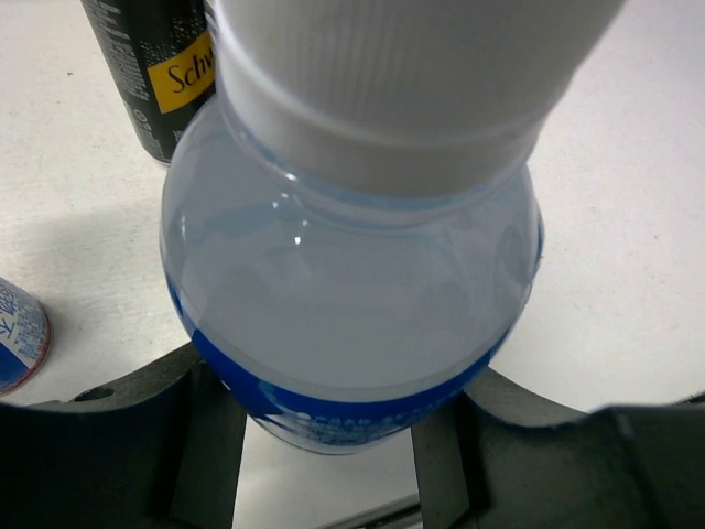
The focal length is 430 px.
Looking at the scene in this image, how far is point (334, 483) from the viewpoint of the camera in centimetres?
19.4

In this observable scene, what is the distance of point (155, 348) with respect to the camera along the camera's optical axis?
0.21 m

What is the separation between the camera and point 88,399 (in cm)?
7.4

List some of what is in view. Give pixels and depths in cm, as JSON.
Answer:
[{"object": "short blue can", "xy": [18, 347], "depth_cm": 17.7}]

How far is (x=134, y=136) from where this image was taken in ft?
0.83

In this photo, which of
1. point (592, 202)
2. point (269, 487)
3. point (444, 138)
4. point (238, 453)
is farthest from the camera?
point (592, 202)

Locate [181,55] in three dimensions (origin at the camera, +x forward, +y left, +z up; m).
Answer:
(0.177, 0.070, 0.088)

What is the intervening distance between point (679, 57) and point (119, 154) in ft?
1.40

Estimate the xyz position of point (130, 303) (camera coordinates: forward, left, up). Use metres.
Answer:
(0.214, 0.110, -0.018)

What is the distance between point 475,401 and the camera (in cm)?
7.3

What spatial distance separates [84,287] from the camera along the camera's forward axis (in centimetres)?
21.4

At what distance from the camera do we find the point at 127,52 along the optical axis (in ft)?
0.57

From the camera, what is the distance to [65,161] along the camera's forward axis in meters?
0.24

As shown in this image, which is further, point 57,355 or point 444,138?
point 57,355

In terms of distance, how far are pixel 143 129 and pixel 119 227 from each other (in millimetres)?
53

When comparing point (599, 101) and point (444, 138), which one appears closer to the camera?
point (444, 138)

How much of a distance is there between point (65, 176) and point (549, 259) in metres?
0.28

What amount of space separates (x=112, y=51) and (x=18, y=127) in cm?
11.5
